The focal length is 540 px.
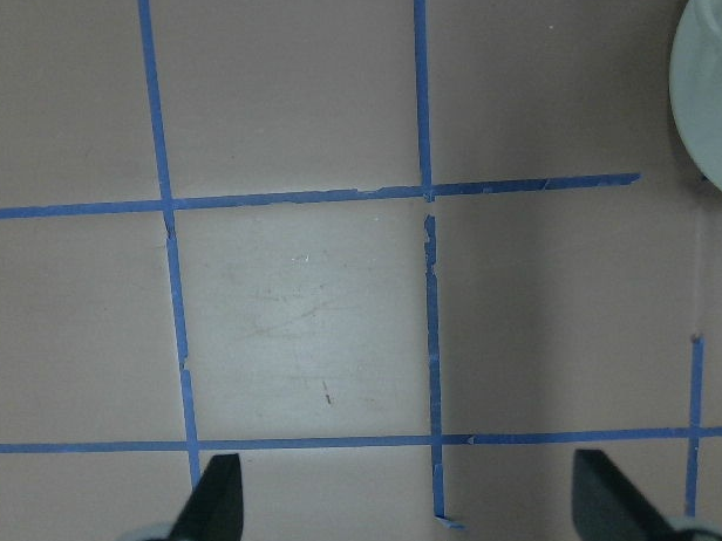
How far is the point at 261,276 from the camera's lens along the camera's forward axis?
502mm

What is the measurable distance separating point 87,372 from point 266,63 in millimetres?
340

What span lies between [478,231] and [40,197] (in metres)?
0.403

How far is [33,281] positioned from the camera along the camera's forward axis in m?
0.516

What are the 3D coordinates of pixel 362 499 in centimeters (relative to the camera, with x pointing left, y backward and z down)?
(-0.2, -53.4, 22.5)

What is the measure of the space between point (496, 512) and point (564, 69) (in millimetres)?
413

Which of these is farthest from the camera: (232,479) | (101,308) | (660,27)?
(101,308)

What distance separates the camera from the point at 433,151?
0.475 metres

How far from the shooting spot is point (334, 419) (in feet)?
1.712

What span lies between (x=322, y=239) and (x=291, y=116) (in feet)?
0.366

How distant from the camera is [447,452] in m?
0.521

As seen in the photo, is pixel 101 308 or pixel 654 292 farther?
pixel 101 308

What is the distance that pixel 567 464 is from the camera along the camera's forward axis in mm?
516

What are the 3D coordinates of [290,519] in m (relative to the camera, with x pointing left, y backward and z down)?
(0.071, -0.542, 0.249)

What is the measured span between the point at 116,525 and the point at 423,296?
392 mm

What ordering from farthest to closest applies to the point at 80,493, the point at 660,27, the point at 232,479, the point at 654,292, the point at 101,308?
1. the point at 80,493
2. the point at 101,308
3. the point at 654,292
4. the point at 660,27
5. the point at 232,479

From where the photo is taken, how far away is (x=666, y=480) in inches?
20.24

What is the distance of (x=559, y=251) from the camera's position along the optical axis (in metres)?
0.483

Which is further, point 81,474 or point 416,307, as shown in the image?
point 81,474

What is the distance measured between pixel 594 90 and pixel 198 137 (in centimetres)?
34.5

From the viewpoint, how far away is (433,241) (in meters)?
0.488

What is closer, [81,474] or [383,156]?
[383,156]

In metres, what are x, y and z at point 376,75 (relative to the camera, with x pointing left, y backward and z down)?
(-0.014, -0.467, -0.168)
